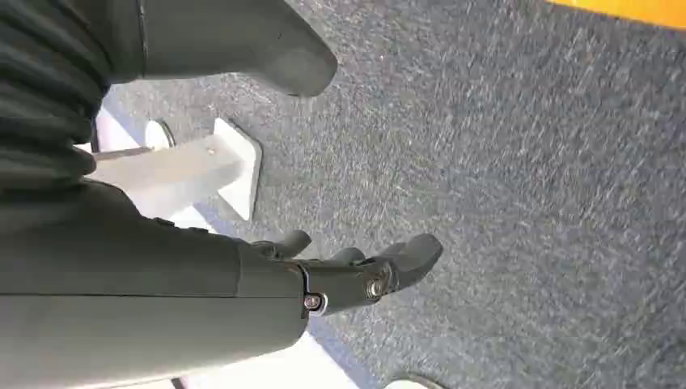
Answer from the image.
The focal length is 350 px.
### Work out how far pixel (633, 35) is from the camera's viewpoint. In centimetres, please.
44.7 cm

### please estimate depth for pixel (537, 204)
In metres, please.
0.576 m

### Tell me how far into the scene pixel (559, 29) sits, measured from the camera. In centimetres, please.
49.8 cm

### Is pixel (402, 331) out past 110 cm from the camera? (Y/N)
N

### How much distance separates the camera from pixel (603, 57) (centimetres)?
47.1 cm

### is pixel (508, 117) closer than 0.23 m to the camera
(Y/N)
N

